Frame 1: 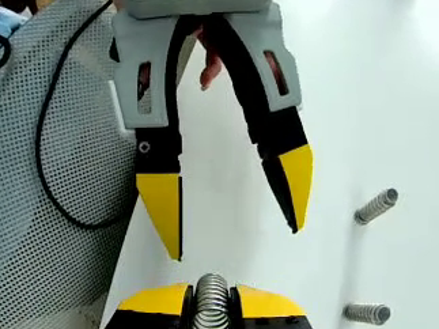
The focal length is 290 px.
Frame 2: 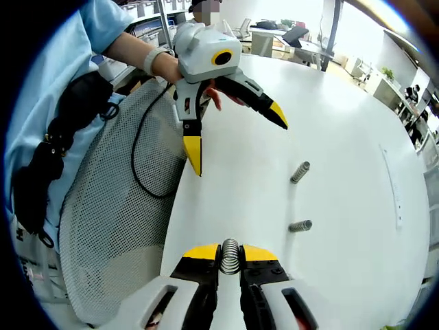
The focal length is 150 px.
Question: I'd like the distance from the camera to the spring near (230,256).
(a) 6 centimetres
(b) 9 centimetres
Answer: b

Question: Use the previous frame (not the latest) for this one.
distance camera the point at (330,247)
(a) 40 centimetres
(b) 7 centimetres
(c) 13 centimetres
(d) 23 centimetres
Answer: d

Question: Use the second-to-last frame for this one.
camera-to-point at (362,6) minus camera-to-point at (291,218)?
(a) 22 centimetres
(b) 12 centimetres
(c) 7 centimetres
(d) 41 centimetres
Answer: a

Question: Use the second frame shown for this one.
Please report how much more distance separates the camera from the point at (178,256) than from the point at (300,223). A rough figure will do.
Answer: 3 centimetres

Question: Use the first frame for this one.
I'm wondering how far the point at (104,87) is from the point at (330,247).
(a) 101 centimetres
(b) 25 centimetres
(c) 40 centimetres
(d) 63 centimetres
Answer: b

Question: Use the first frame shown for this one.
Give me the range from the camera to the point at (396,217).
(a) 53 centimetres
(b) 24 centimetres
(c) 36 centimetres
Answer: b

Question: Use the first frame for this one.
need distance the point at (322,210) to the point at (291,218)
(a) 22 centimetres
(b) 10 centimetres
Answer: b

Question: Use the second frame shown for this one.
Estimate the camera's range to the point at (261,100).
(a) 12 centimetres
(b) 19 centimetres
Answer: b

